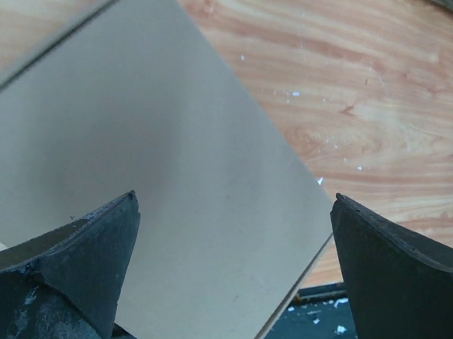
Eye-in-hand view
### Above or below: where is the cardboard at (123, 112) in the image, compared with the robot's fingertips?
above

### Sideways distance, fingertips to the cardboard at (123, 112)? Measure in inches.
2.8 in to the left

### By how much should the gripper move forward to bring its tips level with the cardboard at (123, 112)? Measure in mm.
80 mm

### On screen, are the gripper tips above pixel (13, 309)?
yes

